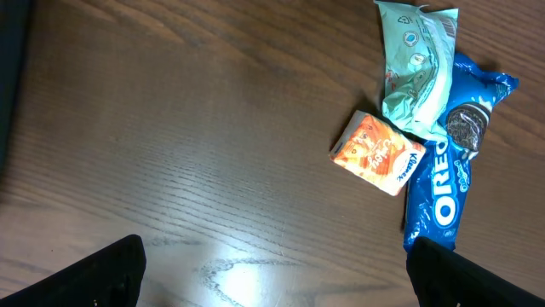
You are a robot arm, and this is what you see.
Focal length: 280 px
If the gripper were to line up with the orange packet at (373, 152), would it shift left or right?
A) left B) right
B
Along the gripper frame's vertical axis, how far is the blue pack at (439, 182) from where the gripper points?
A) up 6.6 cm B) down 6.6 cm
B
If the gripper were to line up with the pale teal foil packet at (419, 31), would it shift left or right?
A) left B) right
B
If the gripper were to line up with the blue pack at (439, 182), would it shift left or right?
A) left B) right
B
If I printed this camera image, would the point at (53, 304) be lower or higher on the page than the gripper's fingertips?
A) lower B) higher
A
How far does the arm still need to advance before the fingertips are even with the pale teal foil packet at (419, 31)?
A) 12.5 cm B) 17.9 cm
B
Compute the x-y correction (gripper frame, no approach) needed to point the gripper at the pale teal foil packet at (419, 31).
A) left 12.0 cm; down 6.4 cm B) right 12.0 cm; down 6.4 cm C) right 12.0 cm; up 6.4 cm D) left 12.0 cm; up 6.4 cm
C
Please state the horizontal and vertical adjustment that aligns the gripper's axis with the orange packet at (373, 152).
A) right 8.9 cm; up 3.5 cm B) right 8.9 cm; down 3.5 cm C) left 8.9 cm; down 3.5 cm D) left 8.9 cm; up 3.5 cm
B
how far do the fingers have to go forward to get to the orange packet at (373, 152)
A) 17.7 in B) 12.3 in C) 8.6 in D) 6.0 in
D
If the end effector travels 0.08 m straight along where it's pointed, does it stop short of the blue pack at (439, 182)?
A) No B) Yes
B
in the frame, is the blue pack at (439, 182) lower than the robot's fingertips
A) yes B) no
B
